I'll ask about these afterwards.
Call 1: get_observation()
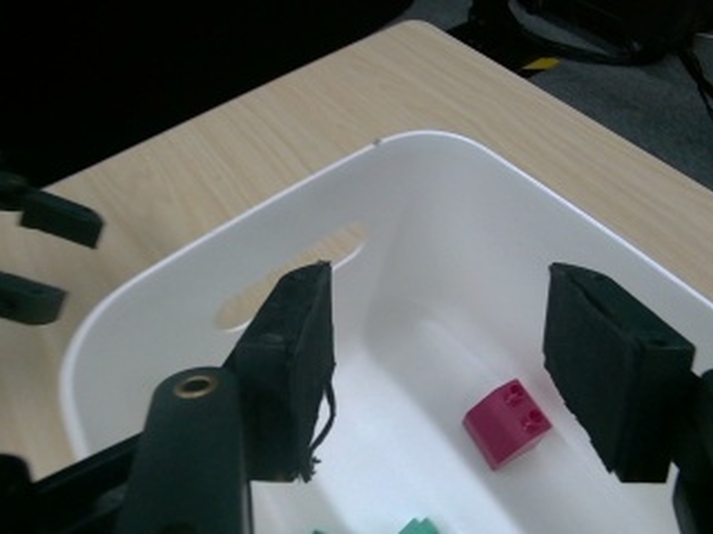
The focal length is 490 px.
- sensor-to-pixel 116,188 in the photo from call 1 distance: 0.432m.
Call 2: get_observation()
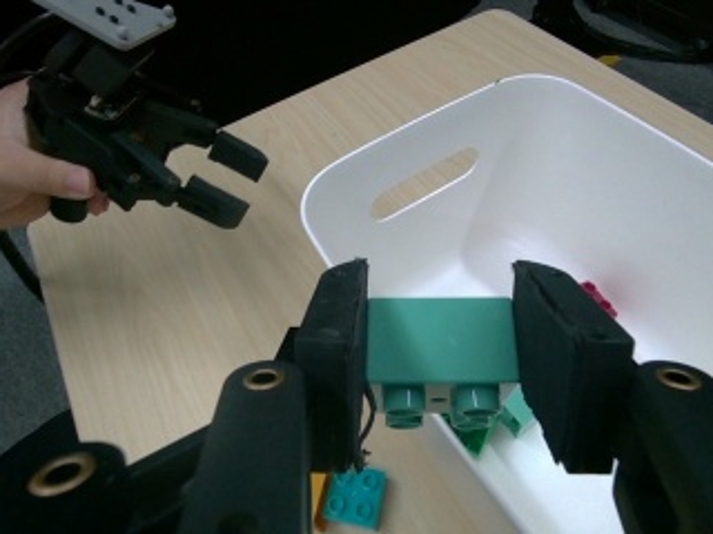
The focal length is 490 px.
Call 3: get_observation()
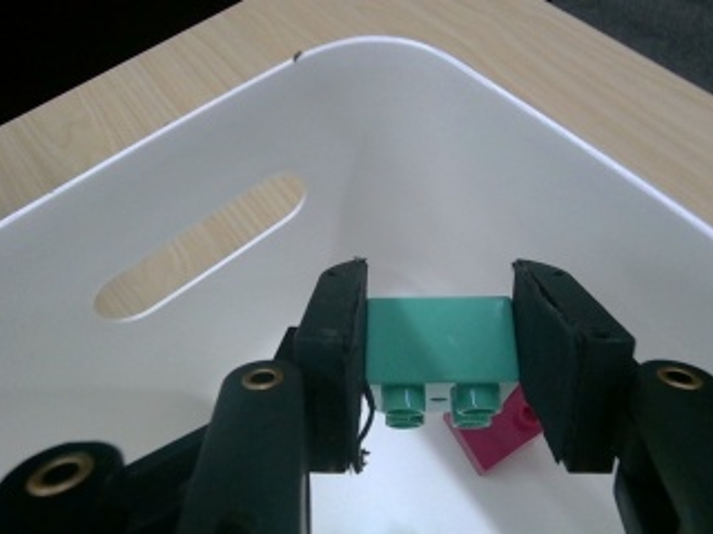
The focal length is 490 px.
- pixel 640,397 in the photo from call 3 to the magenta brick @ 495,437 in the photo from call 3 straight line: 0.144m.
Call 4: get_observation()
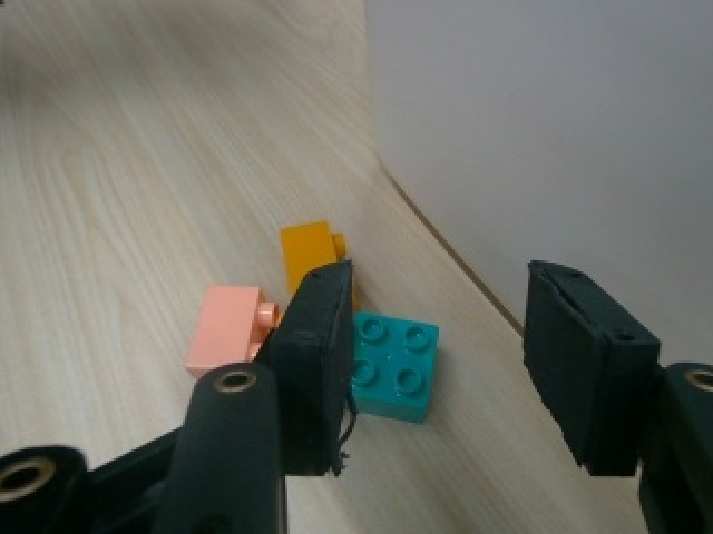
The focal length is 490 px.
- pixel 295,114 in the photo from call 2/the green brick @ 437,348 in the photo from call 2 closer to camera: The green brick @ 437,348 in the photo from call 2.
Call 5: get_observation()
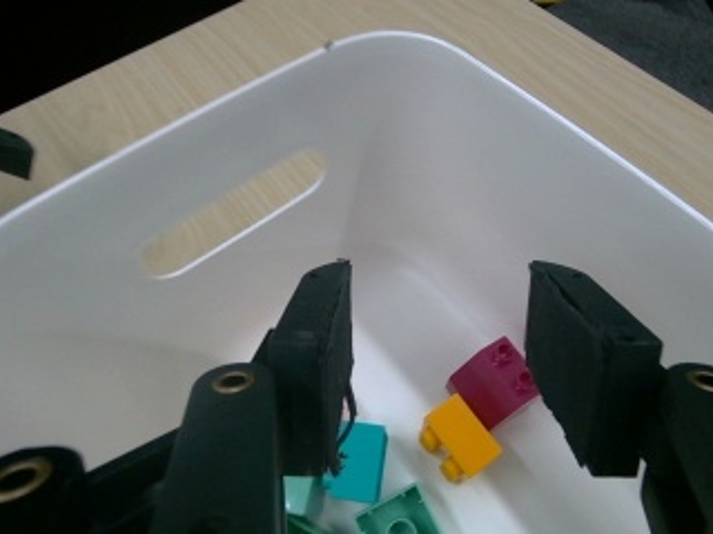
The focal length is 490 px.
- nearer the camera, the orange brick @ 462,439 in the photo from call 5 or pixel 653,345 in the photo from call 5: Pixel 653,345 in the photo from call 5.
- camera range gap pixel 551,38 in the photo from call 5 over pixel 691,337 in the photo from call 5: 0.237m.
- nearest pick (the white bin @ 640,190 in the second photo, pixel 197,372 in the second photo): The white bin @ 640,190 in the second photo.
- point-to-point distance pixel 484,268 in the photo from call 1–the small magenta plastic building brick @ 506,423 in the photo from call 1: 0.082m.
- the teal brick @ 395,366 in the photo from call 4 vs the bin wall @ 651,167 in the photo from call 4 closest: The bin wall.
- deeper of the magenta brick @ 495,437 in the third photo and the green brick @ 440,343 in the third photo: The magenta brick.
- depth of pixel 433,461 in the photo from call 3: 0.221m.
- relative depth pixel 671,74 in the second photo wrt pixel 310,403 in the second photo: 1.376m.
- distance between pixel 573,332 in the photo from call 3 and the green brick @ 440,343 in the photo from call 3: 0.030m.
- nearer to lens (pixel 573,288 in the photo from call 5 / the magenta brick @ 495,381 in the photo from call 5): Pixel 573,288 in the photo from call 5.
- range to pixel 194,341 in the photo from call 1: 0.217m.
